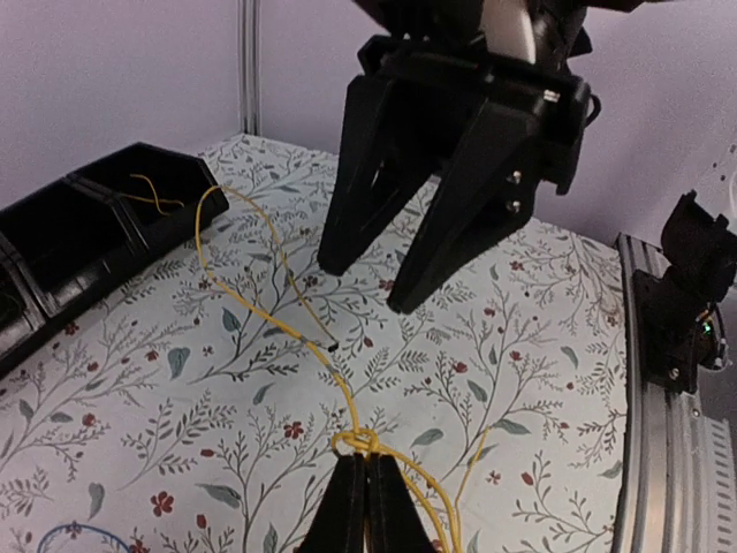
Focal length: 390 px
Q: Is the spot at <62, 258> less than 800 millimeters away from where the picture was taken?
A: yes
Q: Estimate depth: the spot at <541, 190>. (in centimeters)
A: approximately 58.0 centimeters
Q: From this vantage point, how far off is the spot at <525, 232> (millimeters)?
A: approximately 500 millimeters
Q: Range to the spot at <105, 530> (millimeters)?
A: approximately 172 millimeters
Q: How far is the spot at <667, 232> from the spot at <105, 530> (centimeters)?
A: approximately 53.1 centimeters
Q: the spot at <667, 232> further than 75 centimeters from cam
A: no
